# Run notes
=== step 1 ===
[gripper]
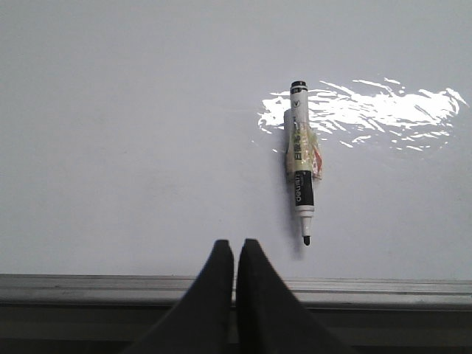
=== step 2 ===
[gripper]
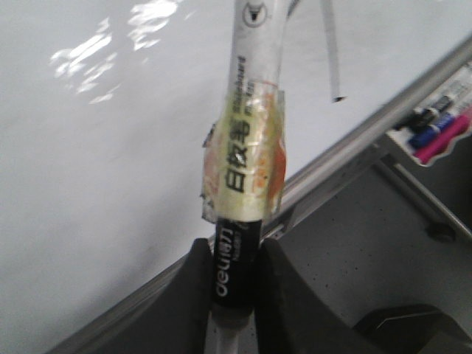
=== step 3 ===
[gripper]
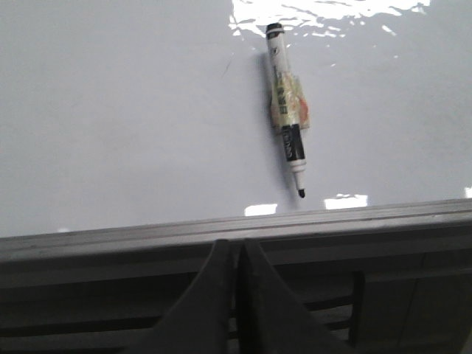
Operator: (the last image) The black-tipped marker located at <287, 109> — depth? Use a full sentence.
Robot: From where the picture was taken, the black-tipped marker located at <287, 109> is about 27.8 cm away.
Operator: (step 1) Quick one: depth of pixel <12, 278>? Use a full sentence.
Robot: The range from the camera to pixel <12, 278> is 27.7 cm.
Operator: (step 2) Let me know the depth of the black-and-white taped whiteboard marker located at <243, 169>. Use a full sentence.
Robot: The black-and-white taped whiteboard marker located at <243, 169> is at a depth of 10.1 cm.
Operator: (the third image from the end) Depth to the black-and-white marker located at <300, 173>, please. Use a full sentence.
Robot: The distance from the camera to the black-and-white marker located at <300, 173> is 28.3 cm.
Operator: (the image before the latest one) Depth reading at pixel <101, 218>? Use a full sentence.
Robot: Judging by eye, pixel <101, 218> is 19.5 cm from the camera.
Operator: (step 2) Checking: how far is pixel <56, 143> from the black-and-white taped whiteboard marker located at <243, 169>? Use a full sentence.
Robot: The black-and-white taped whiteboard marker located at <243, 169> lies at a distance from pixel <56, 143> of about 11.2 cm.
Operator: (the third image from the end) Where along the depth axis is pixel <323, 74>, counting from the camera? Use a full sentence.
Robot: The z-distance from the camera to pixel <323, 74> is 34.4 cm.
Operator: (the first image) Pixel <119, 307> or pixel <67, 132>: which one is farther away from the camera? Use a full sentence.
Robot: Between pixel <119, 307> and pixel <67, 132>, the more distant from the lens is pixel <67, 132>.
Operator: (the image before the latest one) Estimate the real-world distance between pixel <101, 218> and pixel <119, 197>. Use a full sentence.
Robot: Between pixel <101, 218> and pixel <119, 197>, the distance is 1.4 cm.
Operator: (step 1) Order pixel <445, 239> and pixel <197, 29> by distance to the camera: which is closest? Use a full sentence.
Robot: Comparing how far pixel <445, 239> and pixel <197, 29> are from the camera, the nearer is pixel <445, 239>.
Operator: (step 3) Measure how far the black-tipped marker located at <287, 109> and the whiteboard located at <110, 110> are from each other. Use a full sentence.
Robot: The straight-line distance between the black-tipped marker located at <287, 109> and the whiteboard located at <110, 110> is 14.0 cm.
